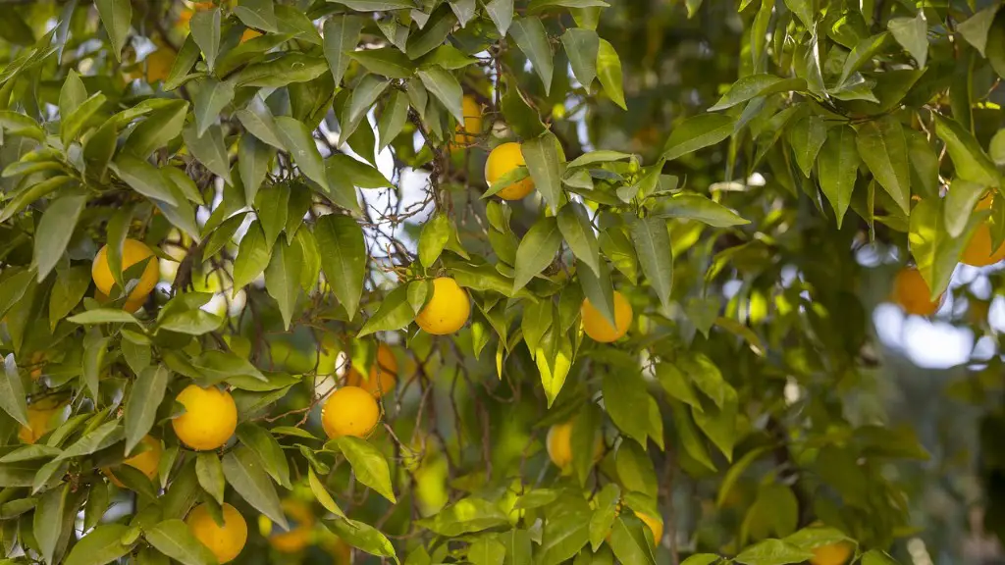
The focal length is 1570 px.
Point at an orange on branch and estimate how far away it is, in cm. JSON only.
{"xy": [205, 417], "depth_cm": 154.2}
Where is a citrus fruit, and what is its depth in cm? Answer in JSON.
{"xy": [128, 261], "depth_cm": 167.3}
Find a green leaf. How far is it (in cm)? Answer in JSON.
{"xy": [838, 169], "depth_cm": 160.9}
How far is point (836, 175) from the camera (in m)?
1.608
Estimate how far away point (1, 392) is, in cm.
159.2
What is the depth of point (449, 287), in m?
1.644
